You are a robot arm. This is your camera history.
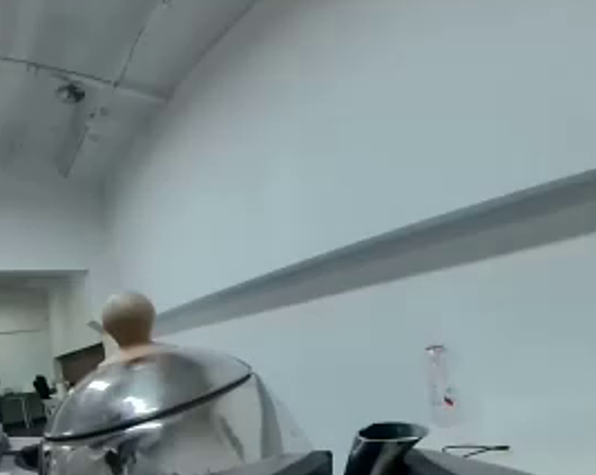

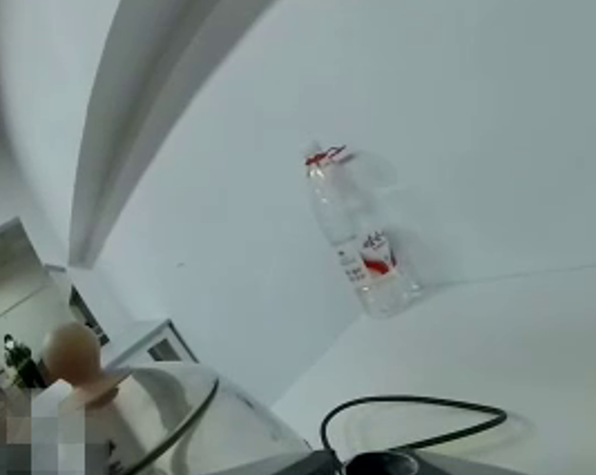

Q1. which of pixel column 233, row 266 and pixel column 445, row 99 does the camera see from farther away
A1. Pixel column 233, row 266

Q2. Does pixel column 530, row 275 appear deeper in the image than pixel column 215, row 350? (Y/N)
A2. N

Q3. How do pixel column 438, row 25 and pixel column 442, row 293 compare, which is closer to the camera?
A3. Pixel column 438, row 25

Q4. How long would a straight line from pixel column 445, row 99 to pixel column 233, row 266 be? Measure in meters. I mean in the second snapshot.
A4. 0.7 metres

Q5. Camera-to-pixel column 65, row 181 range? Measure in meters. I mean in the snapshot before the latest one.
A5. 3.4 metres

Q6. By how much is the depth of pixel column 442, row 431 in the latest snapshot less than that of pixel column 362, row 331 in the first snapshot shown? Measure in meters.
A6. 1.1 metres

